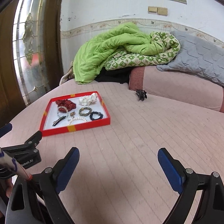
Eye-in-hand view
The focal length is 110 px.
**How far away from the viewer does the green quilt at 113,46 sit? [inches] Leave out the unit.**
26.7

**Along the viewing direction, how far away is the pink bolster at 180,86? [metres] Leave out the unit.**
0.560

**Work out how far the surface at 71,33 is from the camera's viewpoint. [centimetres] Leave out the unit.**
92.1

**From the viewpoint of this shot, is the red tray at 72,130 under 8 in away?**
No.

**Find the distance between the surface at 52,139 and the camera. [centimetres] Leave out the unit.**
31.2

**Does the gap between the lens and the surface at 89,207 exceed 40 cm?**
No.

